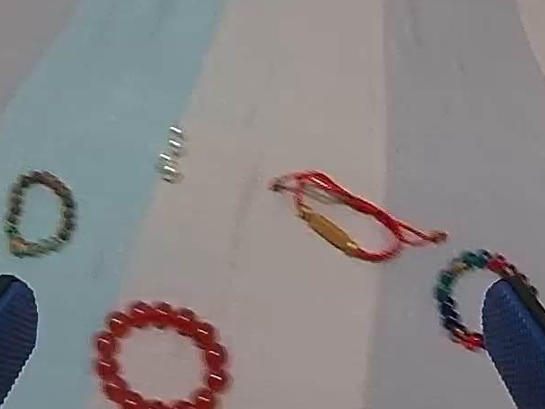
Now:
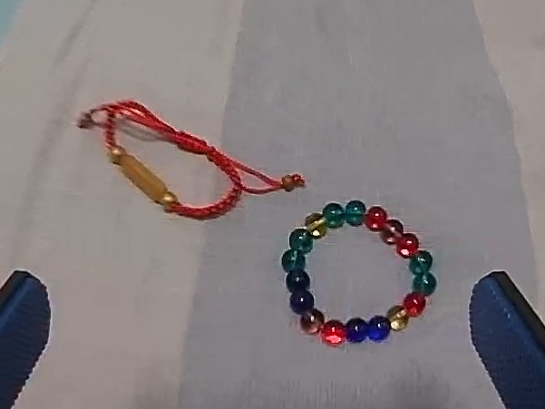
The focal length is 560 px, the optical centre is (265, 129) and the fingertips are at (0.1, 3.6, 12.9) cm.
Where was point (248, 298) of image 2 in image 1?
[413, 322]
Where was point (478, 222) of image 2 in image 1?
out of view
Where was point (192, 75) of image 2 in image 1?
[356, 153]
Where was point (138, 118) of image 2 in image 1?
[321, 186]
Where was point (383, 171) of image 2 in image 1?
[499, 229]
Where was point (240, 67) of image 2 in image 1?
[391, 148]
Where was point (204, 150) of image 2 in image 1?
[373, 211]
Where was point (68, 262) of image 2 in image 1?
[270, 296]
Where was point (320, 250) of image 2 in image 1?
[460, 286]
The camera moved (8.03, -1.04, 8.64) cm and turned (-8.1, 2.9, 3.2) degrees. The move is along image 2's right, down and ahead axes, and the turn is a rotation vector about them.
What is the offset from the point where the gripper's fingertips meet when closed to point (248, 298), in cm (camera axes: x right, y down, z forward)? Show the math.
Same point in image 1: (413, 322)
Lens distortion: too large to triangulate
Depth ≈ 22.6 cm
Right of the camera ≈ -0.7 cm
Down from the camera ≈ 7.1 cm
From the fingertips = (right, down, depth) − fingertips = (-0.7, 7.1, 22.6) − (0.1, 3.6, 12.9) = (-0.8, 3.5, 9.7) cm
Between the fingers? no
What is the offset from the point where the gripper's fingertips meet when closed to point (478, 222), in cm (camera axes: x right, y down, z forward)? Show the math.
Same point in image 1: out of view, so can't triangulate
Depth ≈ 24.3 cm
Right of the camera ≈ 9.8 cm
Down from the camera ≈ 4.3 cm
From the fingertips = (right, down, depth) − fingertips = (9.8, 4.3, 24.3) − (0.1, 3.6, 12.9) = (9.7, 0.7, 11.4) cm
Between the fingers? no
